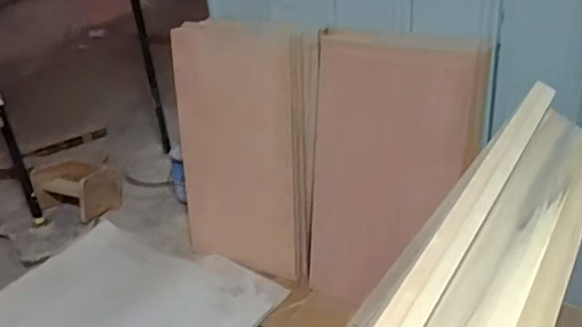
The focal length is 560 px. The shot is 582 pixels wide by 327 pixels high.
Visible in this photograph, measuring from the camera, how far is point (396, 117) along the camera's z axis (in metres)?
1.464

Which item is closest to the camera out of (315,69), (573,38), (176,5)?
(573,38)

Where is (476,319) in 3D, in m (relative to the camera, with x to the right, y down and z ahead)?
(0.178, 0.149, 0.536)

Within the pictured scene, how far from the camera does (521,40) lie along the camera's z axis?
134.3 cm

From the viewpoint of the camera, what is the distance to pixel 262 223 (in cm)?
171.2

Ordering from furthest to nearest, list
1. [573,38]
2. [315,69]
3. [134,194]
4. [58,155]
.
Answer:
[58,155] → [134,194] → [315,69] → [573,38]

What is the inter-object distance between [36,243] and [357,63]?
132.7 centimetres

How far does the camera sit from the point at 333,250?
1.632m

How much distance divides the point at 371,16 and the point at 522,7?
1.242 ft

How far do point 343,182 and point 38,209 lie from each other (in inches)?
46.83

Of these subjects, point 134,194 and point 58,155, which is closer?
point 134,194

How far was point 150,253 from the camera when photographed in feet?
6.086

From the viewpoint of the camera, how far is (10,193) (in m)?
2.349

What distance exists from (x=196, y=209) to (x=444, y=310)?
1.338 metres

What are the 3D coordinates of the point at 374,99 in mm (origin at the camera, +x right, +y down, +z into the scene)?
(223, -171, 1490)

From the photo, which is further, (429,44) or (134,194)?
(134,194)

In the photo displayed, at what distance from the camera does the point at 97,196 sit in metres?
2.126

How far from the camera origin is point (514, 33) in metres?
1.344

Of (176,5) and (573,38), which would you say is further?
(176,5)

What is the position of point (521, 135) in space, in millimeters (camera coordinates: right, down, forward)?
(310, -37, 750)

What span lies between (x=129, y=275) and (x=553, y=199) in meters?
1.443

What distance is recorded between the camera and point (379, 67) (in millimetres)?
1460

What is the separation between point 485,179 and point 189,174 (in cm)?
124.7
